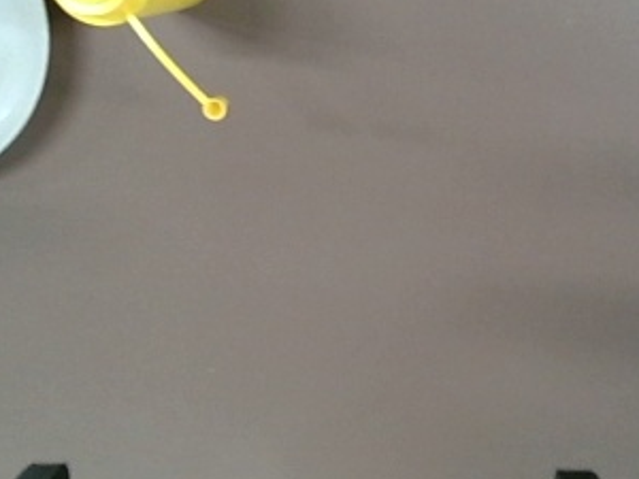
Input: how far away is the spot at pixel (420, 418) from the camera in this shot
Output: approx. 22.4 in
Input: The spot at pixel (375, 299) is how far from the camera?
Output: approx. 21.4 in
Input: please estimate depth for the spot at pixel (124, 126)
Output: approx. 20.6 in
Input: Please determine how far apart the spot at pixel (390, 162) and the spot at pixel (584, 139) are.
Output: approx. 4.7 in
Input: What distance separates the spot at pixel (124, 126) from the spot at pixel (420, 418)?
Output: approx. 10.9 in
Input: Depth to the spot at pixel (235, 322), please.
Output: approx. 22.1 in
Input: Any idea how far the spot at pixel (235, 322) is from the spot at pixel (375, 299)?
Output: approx. 3.8 in
Input: whether the spot at pixel (584, 139) is farther from the viewer than the spot at pixel (94, 303)
(Y/N)
Output: N
